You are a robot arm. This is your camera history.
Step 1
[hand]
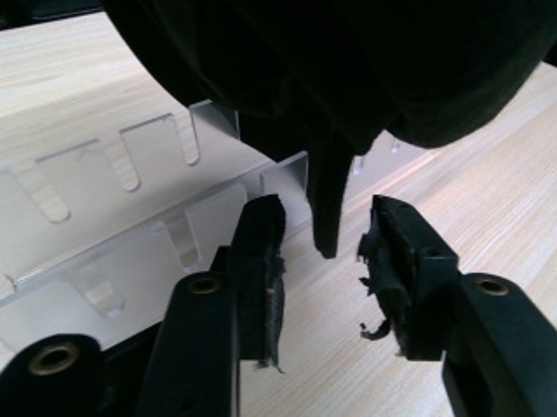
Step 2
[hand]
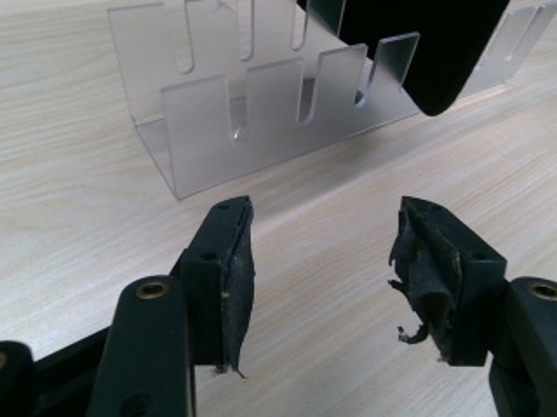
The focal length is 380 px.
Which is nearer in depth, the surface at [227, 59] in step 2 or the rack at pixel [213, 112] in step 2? It's the rack at pixel [213, 112] in step 2.
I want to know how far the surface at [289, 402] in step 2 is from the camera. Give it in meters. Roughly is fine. Its depth is about 0.15 m.
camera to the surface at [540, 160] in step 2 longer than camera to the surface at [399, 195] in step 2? Yep.
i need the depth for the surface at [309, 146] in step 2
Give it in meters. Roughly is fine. 0.23 m from the camera.
